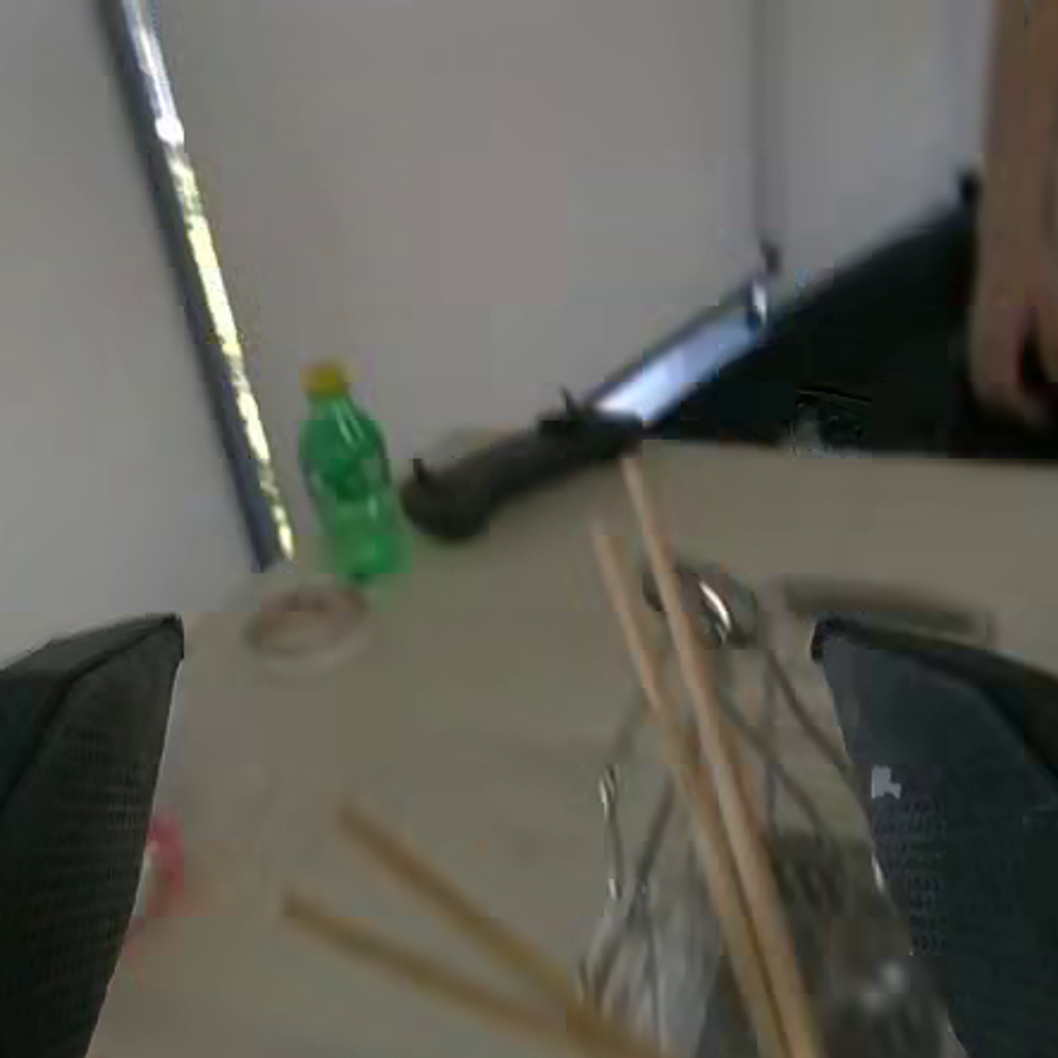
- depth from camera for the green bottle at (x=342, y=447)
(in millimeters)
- 656 millimeters
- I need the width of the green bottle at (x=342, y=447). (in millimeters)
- 59 millimeters
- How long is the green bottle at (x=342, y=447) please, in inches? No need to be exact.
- 6 inches
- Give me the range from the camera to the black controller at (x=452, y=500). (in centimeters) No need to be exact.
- 72 centimeters
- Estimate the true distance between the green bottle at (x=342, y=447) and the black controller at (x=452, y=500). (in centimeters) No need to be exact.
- 11 centimeters
